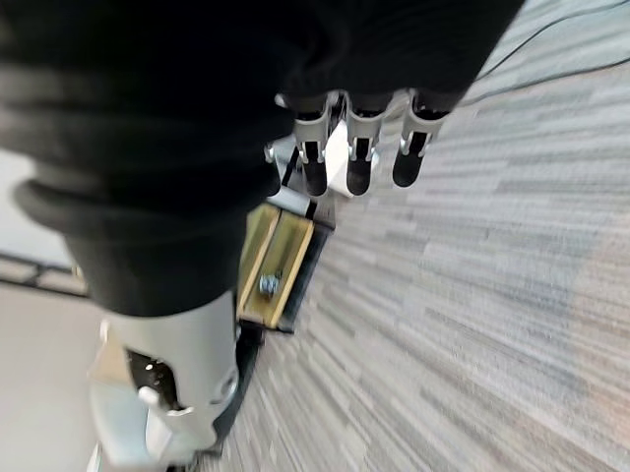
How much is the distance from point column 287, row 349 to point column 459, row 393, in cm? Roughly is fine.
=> around 82 cm
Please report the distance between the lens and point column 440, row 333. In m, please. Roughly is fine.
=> around 0.79 m
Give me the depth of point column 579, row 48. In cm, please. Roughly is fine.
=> around 71 cm
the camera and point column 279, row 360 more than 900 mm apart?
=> yes
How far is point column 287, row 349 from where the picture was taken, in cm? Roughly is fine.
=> around 141 cm
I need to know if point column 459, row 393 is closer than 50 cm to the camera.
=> no
